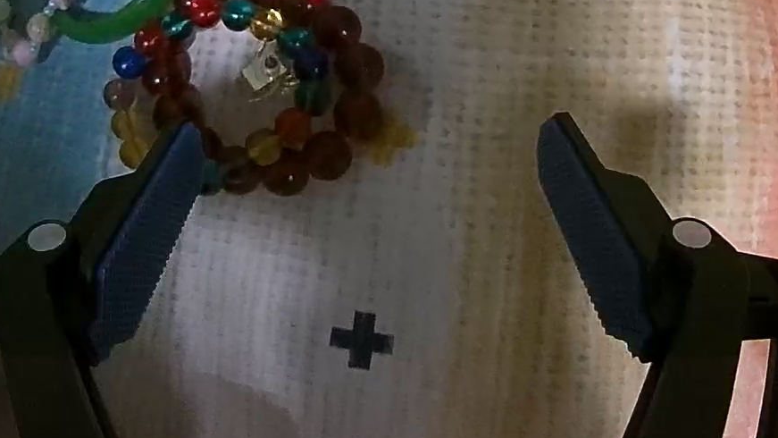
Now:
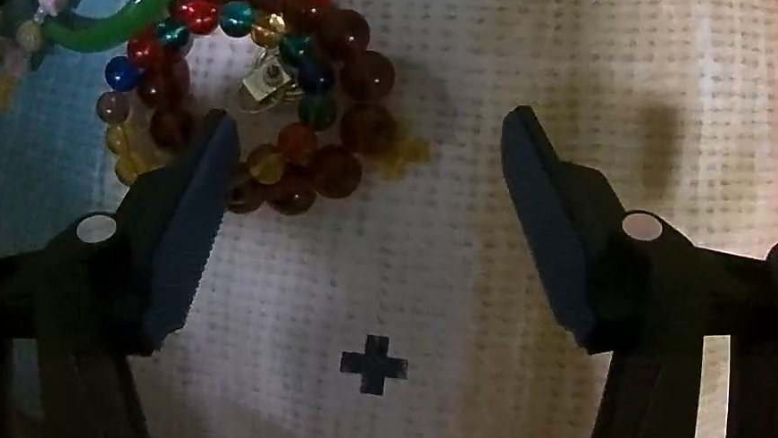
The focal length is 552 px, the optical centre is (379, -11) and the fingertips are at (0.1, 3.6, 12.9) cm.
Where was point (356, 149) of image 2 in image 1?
[348, 134]
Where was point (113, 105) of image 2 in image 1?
[120, 92]
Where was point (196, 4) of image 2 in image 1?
out of view
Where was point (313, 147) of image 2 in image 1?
[309, 132]
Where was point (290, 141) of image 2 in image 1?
[287, 125]
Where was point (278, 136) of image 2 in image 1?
[275, 121]
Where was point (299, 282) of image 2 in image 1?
[292, 261]
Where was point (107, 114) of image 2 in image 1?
[113, 101]
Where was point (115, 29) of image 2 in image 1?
[122, 22]
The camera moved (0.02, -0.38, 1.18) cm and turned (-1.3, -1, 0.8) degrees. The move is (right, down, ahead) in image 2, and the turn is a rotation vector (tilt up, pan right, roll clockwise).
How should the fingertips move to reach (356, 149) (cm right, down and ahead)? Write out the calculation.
Match in image 1: (348, 134)
Lens distortion: small
With the camera's turn undone = (348, 134) rotated by (1.3, 1, -0.8) degrees = (360, 121)
Parallax in y = 121 - 149 = -28 px
Pixels from centre = 121 - (-11) = 132 px
Depth = (focal length * move down - pixels from centre * move ahead) / parallax = (552 * (-0.38) - 132 * 1.18) / (-28) = (-209.76 - 155.76) / (-28) = -365.52 / (-28) = 13.1 cm
Right of the camera = (x - centre x) * depth / focal length = (356 - 379) * 13.1 / 552 = -0.5 cm
Down from the camera = (y - centre y) * depth / focal length = (149 - (-11)) * 13.1 / 552 = 3.8 cm
Offset = (right, down, depth) - fingertips = (-0.5, 3.8, 13.1) - (0.1, 3.6, 12.9) = (-0.6, 0.2, 0.2) cm
Between the fingers? yes
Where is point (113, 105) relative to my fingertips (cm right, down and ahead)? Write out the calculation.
Match in image 1: (120, 92)
Lens distortion: large, but it has little effect on this depth
With the camera's turn undone = (120, 92) rotated by (1.3, 1, -0.8) degrees = (134, 82)
Parallax in y = 82 - 105 = -23 px
Pixels from centre = 82 - (-11) = 93 px
Depth = (focal length * move down - pixels from centre * move ahead) / parallax = (552 * (-0.38) - 93 * 1.18) / (-23) = (-209.76 - 109.74) / (-23) = -319.5 / (-23) = 13.9 cm
Right of the camera ≈ -7.4 cm
Down from the camera ≈ 3.2 cm
Offset = (right, down, depth) - fingertips = (-7.4, 3.2, 13.9) - (0.1, 3.6, 12.9) = (-7.5, -0.4, 1.0) cm
Between the fingers? no
